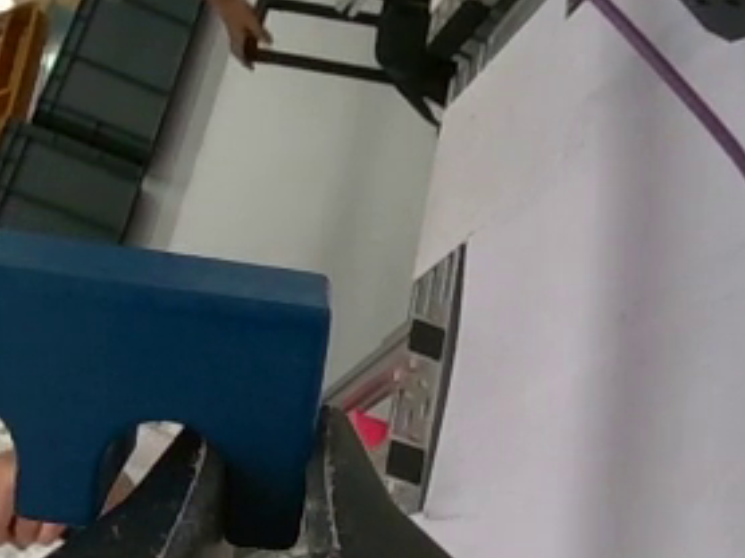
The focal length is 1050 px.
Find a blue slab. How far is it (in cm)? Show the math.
Location: (81, 342)
Opposite edges: (42, 518), (78, 242)
Size in the image = √((78 − 42)² + (518 − 242)²) = 278 px
True size ≈ 3.4 cm
Distance = focal length × true size / size in the image = 1050 × 3.4 / 278 = 12.8 cm
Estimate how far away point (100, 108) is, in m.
2.63
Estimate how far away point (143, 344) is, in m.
0.12
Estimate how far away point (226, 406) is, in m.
0.12
